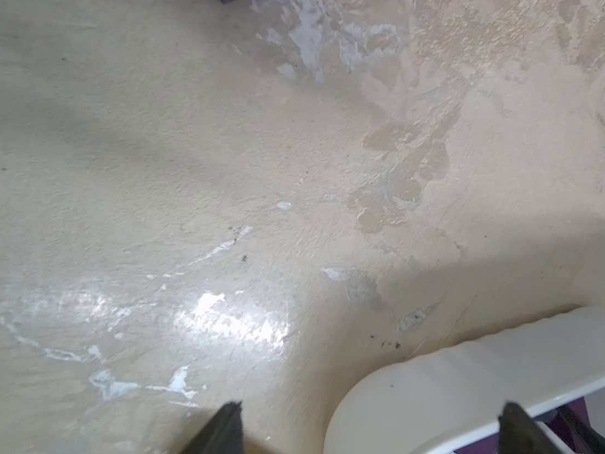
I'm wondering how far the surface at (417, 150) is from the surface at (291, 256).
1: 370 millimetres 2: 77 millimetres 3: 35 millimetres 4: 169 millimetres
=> 2
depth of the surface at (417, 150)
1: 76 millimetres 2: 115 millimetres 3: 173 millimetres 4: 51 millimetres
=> 3
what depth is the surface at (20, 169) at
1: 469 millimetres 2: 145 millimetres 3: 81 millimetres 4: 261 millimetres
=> 2
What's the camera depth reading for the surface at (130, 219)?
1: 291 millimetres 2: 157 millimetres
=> 2
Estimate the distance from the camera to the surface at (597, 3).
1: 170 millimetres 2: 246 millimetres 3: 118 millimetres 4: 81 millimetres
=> 1
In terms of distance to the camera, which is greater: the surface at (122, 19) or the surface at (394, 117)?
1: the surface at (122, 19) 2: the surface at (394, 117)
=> 2
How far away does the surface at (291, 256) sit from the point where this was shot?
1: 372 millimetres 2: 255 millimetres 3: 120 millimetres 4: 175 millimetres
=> 4
